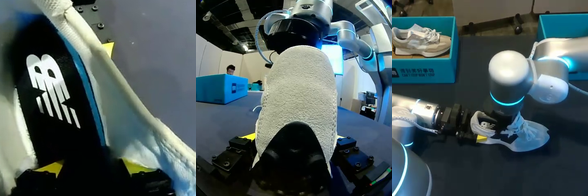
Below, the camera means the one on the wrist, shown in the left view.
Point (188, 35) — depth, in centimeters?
18 centimeters

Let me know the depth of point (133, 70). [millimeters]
151 millimeters

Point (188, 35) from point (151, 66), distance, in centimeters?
11 centimeters

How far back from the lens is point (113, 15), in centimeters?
16 centimeters

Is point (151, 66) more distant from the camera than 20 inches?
no

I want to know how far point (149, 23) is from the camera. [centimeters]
17 centimeters

